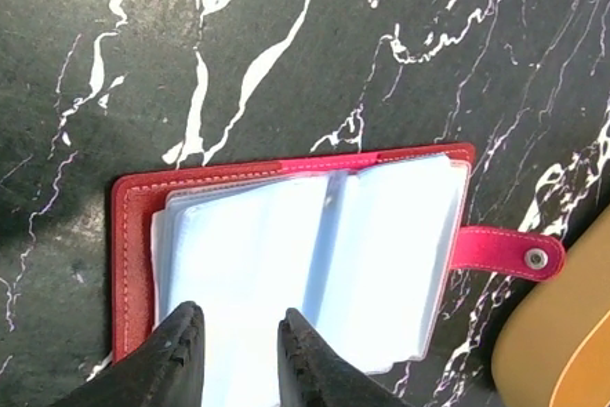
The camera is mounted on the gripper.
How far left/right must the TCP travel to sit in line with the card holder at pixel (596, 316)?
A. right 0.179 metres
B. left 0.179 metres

A

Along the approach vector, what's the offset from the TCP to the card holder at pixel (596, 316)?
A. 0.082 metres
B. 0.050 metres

A

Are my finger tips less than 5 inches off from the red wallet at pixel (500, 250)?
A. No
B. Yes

A

